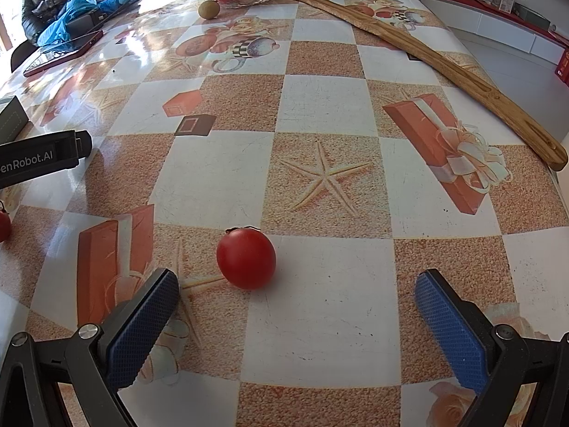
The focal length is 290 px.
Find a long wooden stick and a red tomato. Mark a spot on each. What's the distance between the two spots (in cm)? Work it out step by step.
Long wooden stick: pixel (475, 86), depth ≈ 17.9 cm
Red tomato: pixel (245, 253), depth ≈ 10.1 cm
Difference across the image ≈ 18.9 cm
Depth difference = 17.9 - 10.1 = 7.8 cm
Distance = sqrt(difference across the image^2 + depth difference^2) = sqrt(18.9^2 + 7.8^2) = 20.4 cm
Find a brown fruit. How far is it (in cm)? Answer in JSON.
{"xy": [208, 9], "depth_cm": 28.4}
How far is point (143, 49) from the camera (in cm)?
25.7
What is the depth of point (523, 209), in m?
0.13
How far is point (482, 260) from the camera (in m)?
0.11
